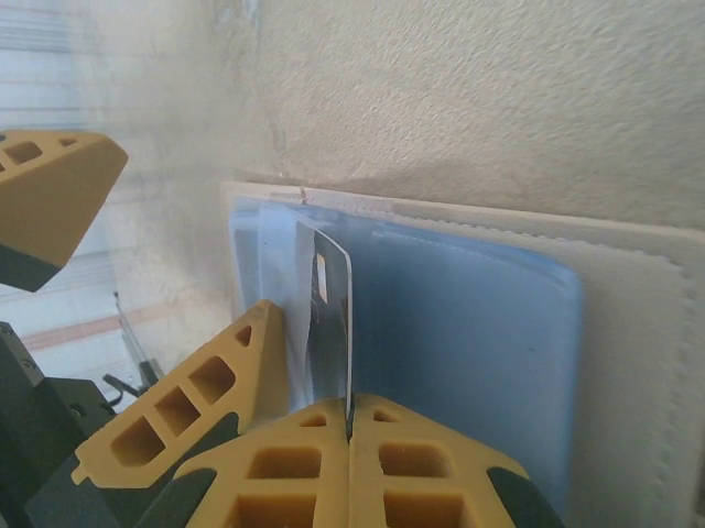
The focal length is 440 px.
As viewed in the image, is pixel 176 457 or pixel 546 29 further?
pixel 176 457

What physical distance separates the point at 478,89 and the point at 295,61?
0.215 ft

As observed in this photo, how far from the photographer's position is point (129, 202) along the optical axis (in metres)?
0.398

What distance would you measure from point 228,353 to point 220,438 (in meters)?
0.023

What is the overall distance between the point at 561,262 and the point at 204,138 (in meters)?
0.173

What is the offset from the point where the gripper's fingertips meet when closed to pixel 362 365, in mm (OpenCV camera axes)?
(3, -7, 18)

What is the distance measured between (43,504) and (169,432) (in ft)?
0.103

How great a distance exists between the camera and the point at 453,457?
0.067m

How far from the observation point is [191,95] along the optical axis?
0.200 metres

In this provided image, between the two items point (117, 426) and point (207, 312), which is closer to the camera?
point (117, 426)

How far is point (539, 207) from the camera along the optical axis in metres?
0.071

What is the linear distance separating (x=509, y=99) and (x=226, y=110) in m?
0.128

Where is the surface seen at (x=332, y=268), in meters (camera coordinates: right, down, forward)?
(-0.004, 0.002, 0.106)

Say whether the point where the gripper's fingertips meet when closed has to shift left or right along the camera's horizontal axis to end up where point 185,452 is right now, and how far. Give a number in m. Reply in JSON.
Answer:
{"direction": "left", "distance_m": 0.041}

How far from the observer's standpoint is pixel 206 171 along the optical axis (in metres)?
0.204

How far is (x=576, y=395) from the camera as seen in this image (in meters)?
0.070

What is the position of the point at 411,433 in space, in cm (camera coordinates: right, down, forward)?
(1.1, 3.0, 7.4)

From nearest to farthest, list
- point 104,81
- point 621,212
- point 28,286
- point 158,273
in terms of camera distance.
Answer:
point 621,212 < point 28,286 < point 158,273 < point 104,81

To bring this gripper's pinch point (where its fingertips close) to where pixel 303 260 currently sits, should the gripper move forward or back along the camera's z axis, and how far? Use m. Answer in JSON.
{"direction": "forward", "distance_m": 0.029}

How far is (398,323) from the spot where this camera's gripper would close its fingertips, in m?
0.023

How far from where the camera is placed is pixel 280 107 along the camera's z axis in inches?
5.32

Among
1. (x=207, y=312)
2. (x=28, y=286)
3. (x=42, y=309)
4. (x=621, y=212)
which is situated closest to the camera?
(x=621, y=212)

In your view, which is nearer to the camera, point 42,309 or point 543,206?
point 543,206

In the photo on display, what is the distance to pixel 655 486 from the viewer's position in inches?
2.52

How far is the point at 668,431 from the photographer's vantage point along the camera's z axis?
61 millimetres

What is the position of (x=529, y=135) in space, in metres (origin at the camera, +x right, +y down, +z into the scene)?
(0.029, -0.020, 0.070)
